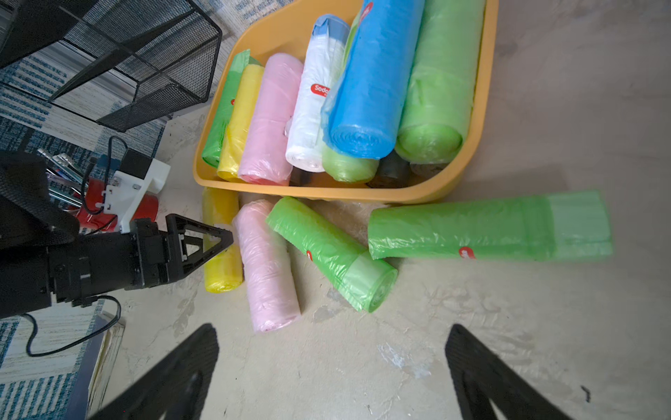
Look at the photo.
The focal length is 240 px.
(1) Measured only along the gripper's pointing direction, how far away from the fingertips is the blue roll located at (x=370, y=79), in m?
Solution: 0.102 m
(2) What left-right shift would put the TCP in line with the blue roll located at (x=370, y=79), in m?
Solution: right: 0.023 m
(3) From the camera's perspective on the wrist, up or down to point at the blue roll located at (x=370, y=79)?
Solution: up
